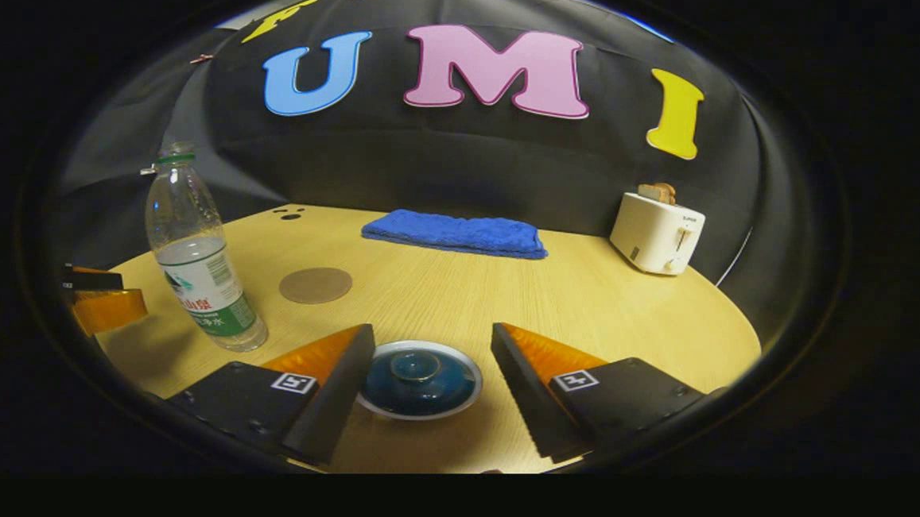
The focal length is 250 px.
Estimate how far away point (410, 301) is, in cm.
29.9
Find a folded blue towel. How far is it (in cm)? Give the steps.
Pixel: (453, 233)
Endpoints: (366, 224), (540, 241)
Apparent size = √((540 - 366)² + (241 - 224)²) = 175 px
Real size ≈ 35.4 cm
Depth = focal length · real size / apparent size = 250 · 35.4 / 175 = 50.6 cm
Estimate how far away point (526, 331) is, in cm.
12.8
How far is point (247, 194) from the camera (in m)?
0.750
